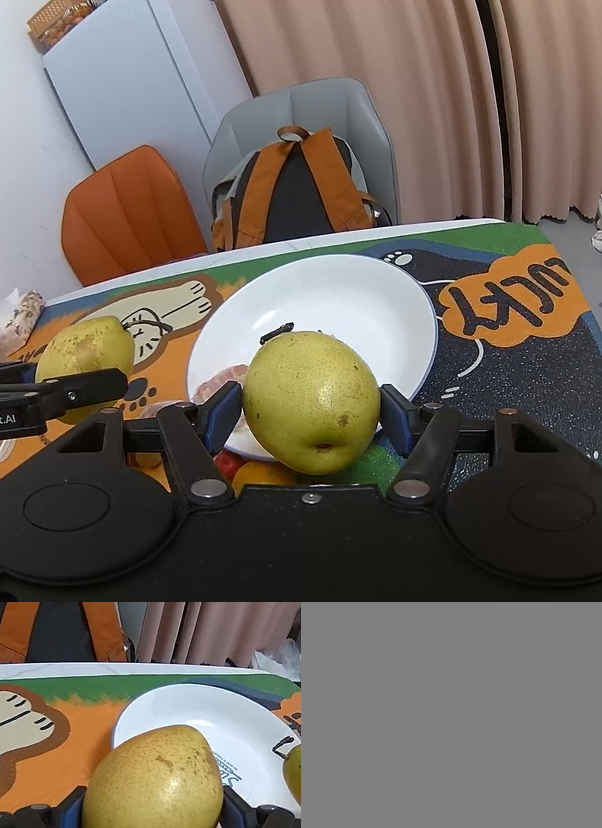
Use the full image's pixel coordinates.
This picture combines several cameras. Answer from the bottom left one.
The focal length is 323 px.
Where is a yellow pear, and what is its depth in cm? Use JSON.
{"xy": [154, 801], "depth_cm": 11.1}
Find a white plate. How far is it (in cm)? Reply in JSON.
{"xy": [215, 712], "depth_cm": 36.8}
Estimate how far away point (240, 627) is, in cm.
185.3
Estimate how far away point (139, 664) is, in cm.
45.7
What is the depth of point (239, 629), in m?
1.87
